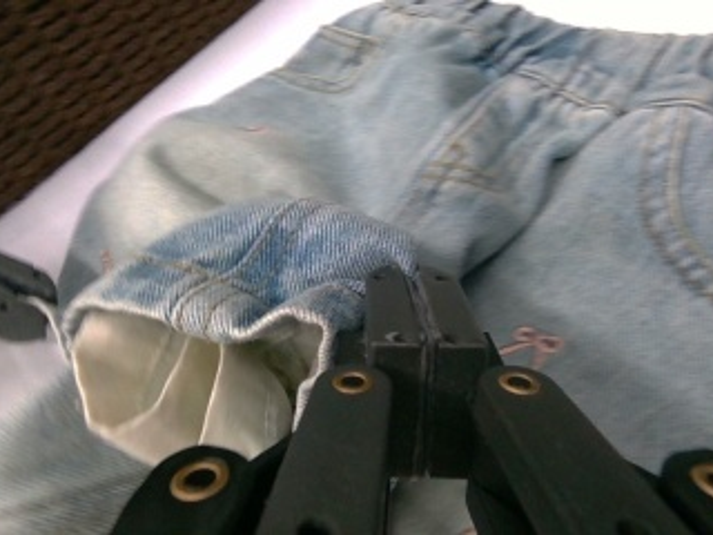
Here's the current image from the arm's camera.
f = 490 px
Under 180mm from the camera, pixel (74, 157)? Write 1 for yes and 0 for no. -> 0
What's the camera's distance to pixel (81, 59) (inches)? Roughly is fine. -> Pixel (81, 59) sits about 13in away.
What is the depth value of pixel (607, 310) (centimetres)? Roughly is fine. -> I'd say 15cm.
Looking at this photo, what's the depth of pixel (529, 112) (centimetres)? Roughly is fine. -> Its depth is about 19cm.
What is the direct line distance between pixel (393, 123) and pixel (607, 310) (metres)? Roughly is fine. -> It's about 0.11m.
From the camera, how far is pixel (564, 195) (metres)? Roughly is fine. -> It's 0.17m away.
